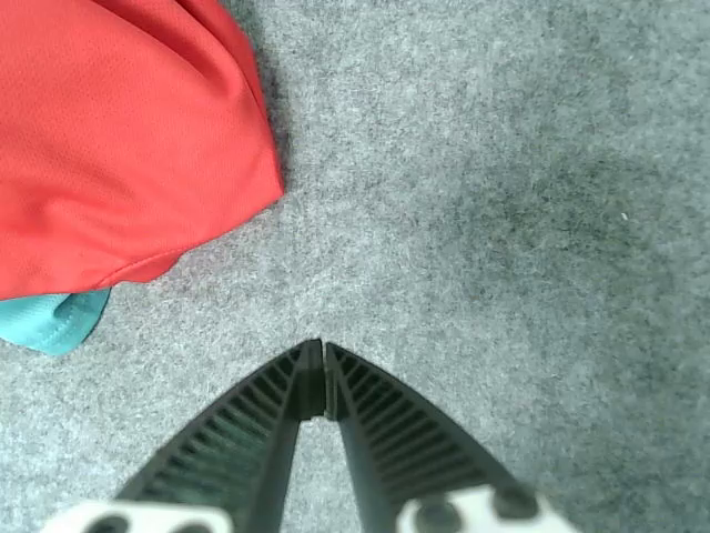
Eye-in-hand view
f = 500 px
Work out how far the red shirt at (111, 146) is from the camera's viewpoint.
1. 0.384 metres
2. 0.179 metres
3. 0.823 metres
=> 2
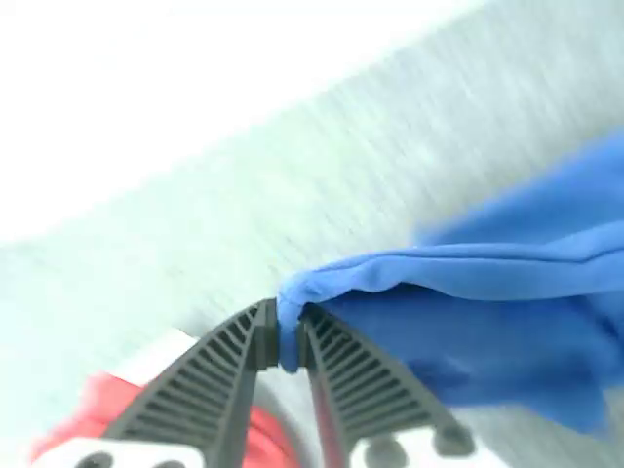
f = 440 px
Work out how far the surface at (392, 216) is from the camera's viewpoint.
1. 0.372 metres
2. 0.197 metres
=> 1
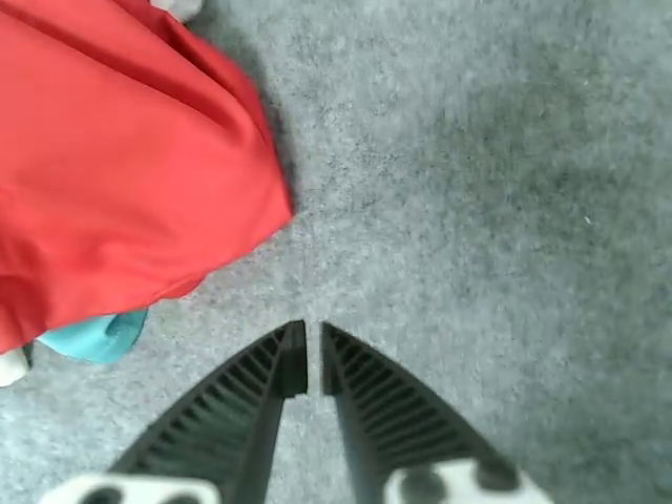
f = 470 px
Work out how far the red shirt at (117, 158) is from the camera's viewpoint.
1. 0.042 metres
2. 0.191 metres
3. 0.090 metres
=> 2
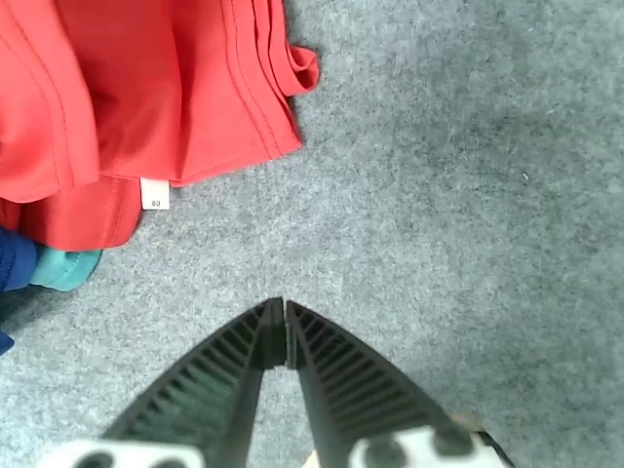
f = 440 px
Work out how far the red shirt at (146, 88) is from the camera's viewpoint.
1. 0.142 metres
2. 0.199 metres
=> 2
